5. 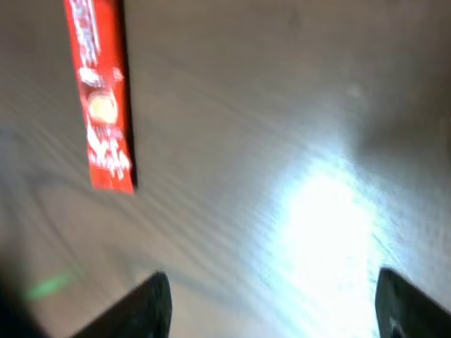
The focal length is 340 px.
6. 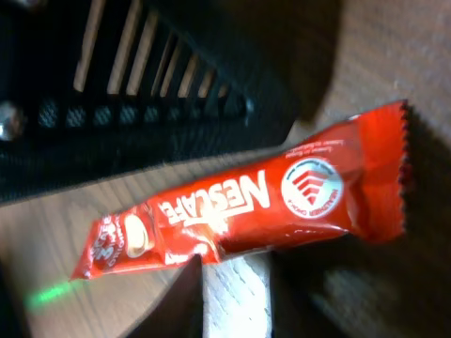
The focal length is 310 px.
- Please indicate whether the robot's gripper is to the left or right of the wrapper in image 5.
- right
